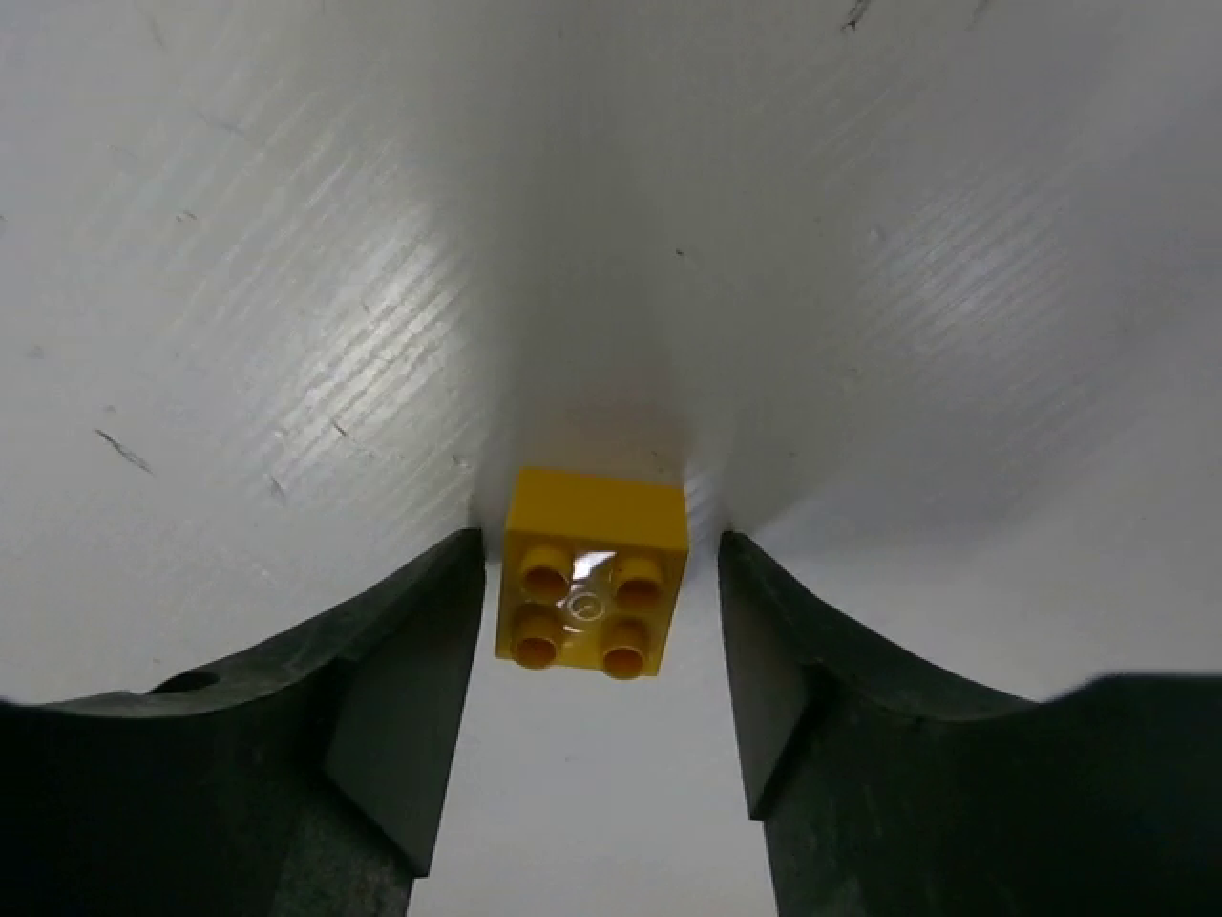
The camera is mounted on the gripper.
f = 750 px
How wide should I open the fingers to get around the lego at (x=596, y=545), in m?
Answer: 0.031 m.
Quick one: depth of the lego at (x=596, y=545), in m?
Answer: 0.129 m.
